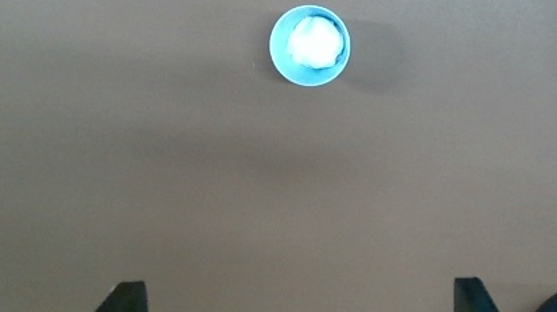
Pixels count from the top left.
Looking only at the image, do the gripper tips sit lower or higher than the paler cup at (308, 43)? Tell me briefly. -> In the image, the gripper tips appear lower than the paler cup at (308, 43).
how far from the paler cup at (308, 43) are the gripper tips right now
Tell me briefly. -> I estimate 405 mm.
